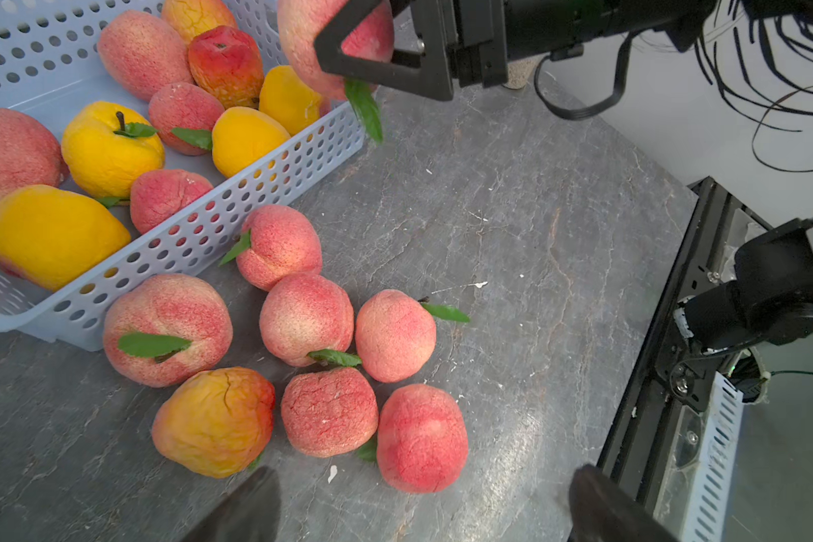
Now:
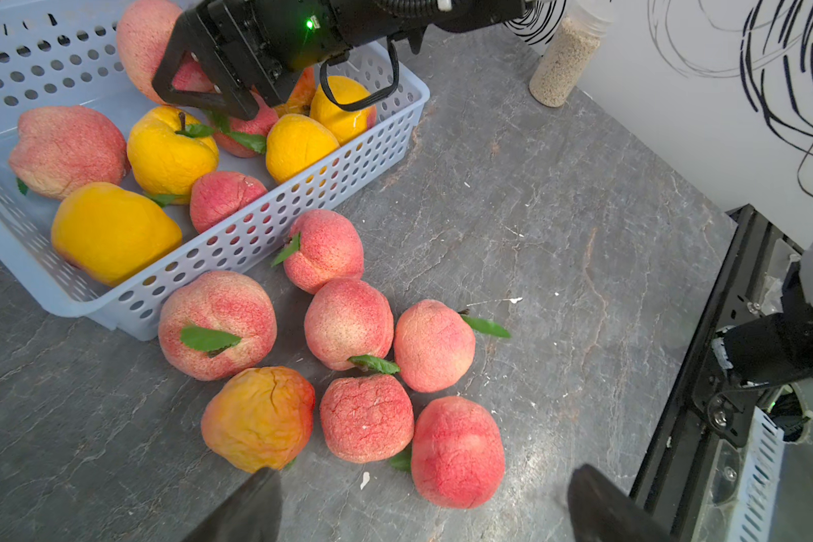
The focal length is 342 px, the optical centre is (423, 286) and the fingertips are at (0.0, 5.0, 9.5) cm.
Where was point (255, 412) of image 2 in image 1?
[208, 415]
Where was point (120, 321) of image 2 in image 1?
[60, 332]
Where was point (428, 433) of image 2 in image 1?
[390, 422]
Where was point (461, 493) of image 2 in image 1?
[424, 478]
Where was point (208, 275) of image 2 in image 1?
[154, 279]
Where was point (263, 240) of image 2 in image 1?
[214, 239]
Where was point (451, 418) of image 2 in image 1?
[411, 405]
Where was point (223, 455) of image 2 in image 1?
[178, 461]
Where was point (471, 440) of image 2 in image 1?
[432, 425]
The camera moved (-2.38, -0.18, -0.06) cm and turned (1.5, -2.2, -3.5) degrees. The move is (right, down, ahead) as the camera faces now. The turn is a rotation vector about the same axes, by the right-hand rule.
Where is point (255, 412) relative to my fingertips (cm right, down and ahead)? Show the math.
Match in image 1: (208, 415)
Lens distortion: small
Corrected for the turn = (208, 415) rotated by (-1.5, 2.2, 3.5) degrees = (216, 409)
Shift in x = 216 - 255 = -39 px
Pixels from centre = 216 - 423 = -207 px
Depth = (focal length × move right - pixels from centre × move ahead) / shift = (342 × (-2.38) - (-207) × (-0.06)) / (-39) = (-813.96 - 12.42) / (-39) = -826.38 / (-39) = 21.2 cm
Right of the camera ≈ -10.4 cm
Down from the camera ≈ 7.3 cm
From the fingertips = (right, down, depth) - fingertips = (-10.4, 7.3, 21.2) - (0.0, 5.0, 9.5) = (-10.4, 2.3, 11.7) cm
Is that point where the fingertips would close? no
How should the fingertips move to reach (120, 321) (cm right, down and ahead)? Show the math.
Match in image 1: (60, 332)
Lens distortion: small
Corrected for the turn = (60, 332) rotated by (-1.5, 2.2, 3.5) degrees = (84, 318)
Shift in x = 84 - 120 = -36 px
Pixels from centre = 84 - 423 = -339 px
Depth = (focal length × move right - pixels from centre × move ahead) / shift = (342 × (-2.38) - (-339) × (-0.06)) / (-36) = (-813.96 - 20.34) / (-36) = -834.3 / (-36) = 23.2 cm
Right of the camera ≈ -20.6 cm
Down from the camera ≈ 2.2 cm
From the fingertips = (right, down, depth) - fingertips = (-20.6, 2.2, 23.2) - (0.0, 5.0, 9.5) = (-20.6, -2.8, 13.7) cm
Is that point where the fingertips would close? no
